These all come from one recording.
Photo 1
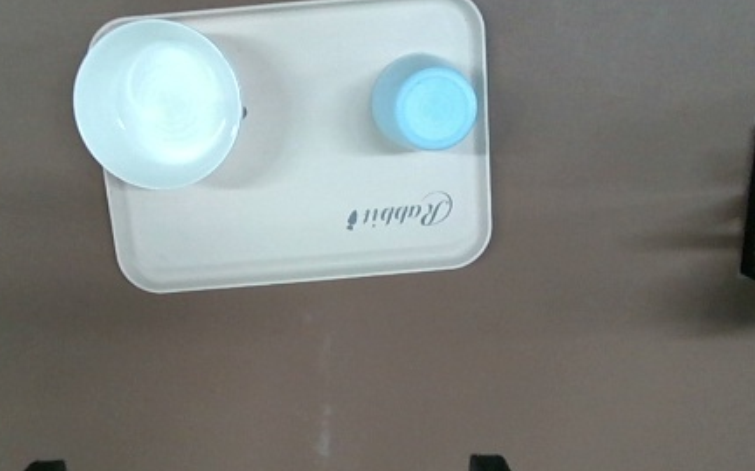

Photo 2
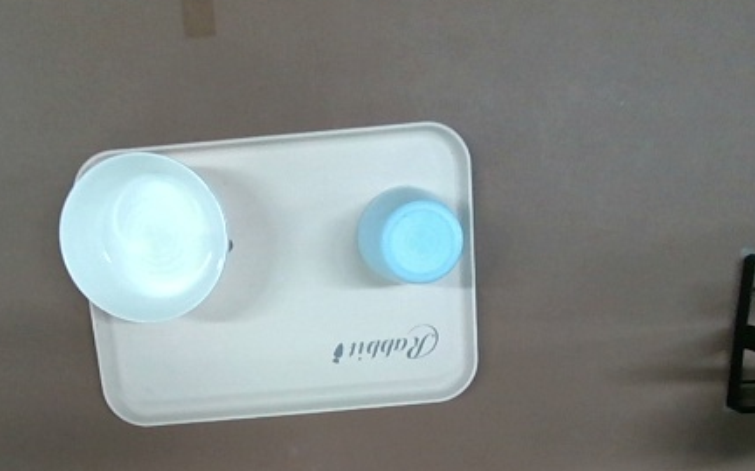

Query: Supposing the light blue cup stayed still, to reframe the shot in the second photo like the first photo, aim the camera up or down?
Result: down
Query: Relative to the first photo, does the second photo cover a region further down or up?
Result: up
